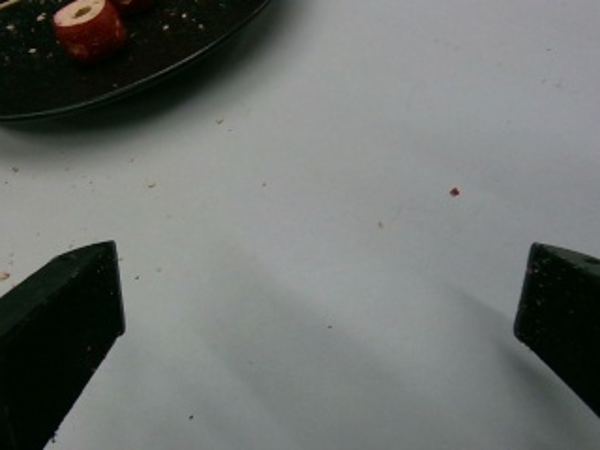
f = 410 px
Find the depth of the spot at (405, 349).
10.8 cm
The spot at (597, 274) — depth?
7.0 cm
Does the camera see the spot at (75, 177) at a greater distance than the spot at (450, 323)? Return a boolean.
true
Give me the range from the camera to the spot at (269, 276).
12.6 cm
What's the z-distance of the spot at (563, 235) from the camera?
12.0 cm
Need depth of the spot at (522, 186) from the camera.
13.1 cm
